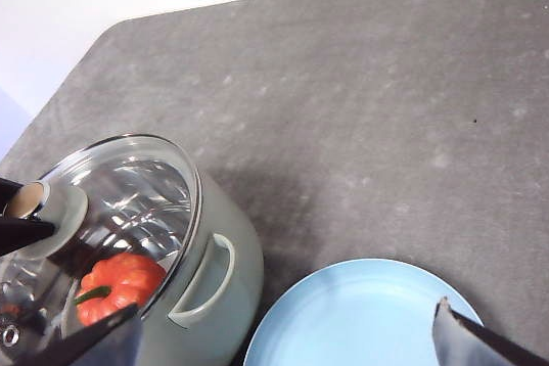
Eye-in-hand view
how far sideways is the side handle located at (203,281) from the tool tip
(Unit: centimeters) Looks like 6.3 cm to the left.
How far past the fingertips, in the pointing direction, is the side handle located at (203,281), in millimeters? Approximately 193 mm.
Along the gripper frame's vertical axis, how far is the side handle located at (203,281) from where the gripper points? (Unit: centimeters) Move the gripper 9.2 cm down.
